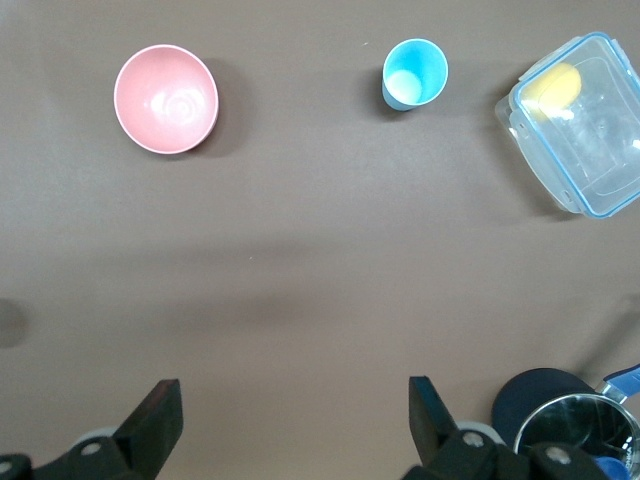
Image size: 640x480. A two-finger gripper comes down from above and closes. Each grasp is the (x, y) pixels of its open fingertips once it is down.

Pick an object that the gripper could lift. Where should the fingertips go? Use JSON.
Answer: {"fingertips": [[388, 109], [401, 92]]}

